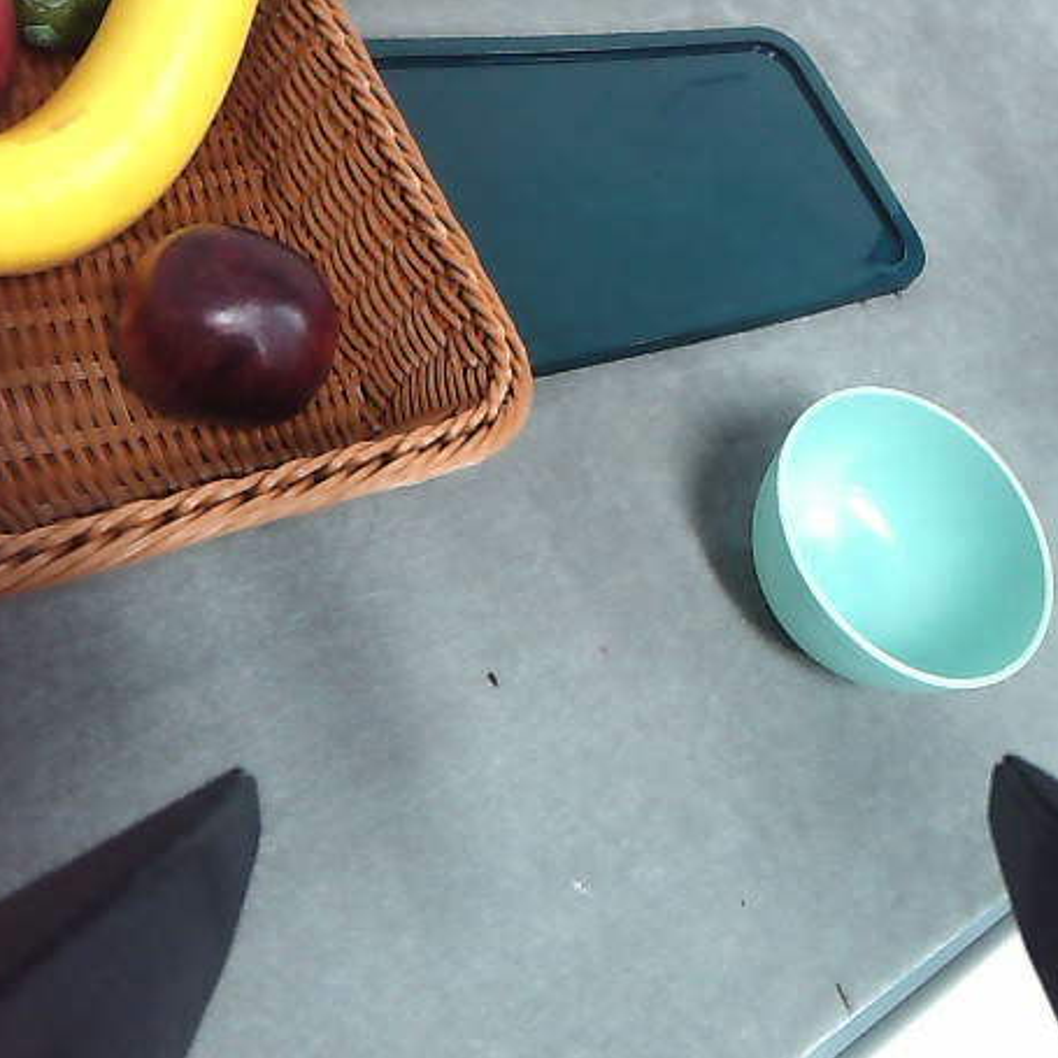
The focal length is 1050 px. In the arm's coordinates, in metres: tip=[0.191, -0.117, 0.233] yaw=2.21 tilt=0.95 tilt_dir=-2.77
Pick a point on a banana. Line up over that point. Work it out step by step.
Banana: pixel (24, 198)
Going straight down, the gripper lands at: (361, 1019)
Gap right in the picture ≈ -0.131 m
Gap up in the picture ≈ 0.201 m
Picture right, in the arm's axes = (cos(yaw), sin(yaw)) = (cos(2.21), sin(2.21)) = (-0.597, 0.803)
Picture up, in the arm's axes = (-sin(yaw), cos(yaw)) = (-0.803, -0.597)
Move = gap right × picture right + gap up × picture up = -0.131 × (-0.597, 0.803) + 0.201 × (-0.803, -0.597) = (-0.083, -0.225) m
Goal = tip + move = (0.191, -0.117) + (-0.083, -0.225) = (0.108, -0.342) m
Distance to move = √((-0.083)² + (-0.225)²) = 0.240 m
Already lined up (within 0.02 m)? 0.240 ≥ 0.02, so no
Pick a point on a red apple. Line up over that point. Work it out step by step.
Red apple: pixel (226, 338)
Going straight down, the gripper lands at: (361, 1019)
Gap right in the picture ≈ -0.069 m
Gap up in the picture ≈ 0.162 m
Picture right, in the arm's axes = (cos(yaw), sin(yaw)) = (cos(2.21), sin(2.21)) = (-0.597, 0.803)
Picture up, in the arm's axes = (-sin(yaw), cos(yaw)) = (-0.803, -0.597)
Move = gap right × picture right + gap up × picture up = -0.069 × (-0.597, 0.803) + 0.162 × (-0.803, -0.597) = (-0.089, -0.152) m
Goal = tip + move = (0.191, -0.117) + (-0.089, -0.152) = (0.102, -0.269) m
Distance to move = √((-0.089)² + (-0.152)²) = 0.176 m
Already lined up (within 0.02 m)? 0.176 ≥ 0.02, so no
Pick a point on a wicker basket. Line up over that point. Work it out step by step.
Wicker basket: pixel (24, 473)
Going straight down, the gripper lands at: (361, 1019)
Gap right in the picture ≈ -0.119 m
Gap up in the picture ≈ 0.140 m
Picture right, in the arm's axes = (cos(yaw), sin(yaw)) = (cos(2.21), sin(2.21)) = (-0.597, 0.803)
Picture up, in the arm's axes = (-sin(yaw), cos(yaw)) = (-0.803, -0.597)
Move = gap right × picture right + gap up × picture up = -0.119 × (-0.597, 0.803) + 0.140 × (-0.803, -0.597) = (-0.041, -0.179) m
Goal = tip + move = (0.191, -0.117) + (-0.041, -0.179) = (0.150, -0.296) m
Distance to move = √((-0.041)² + (-0.179)²) = 0.184 m
Already lined up (within 0.02 m)? 0.184 ≥ 0.02, so no
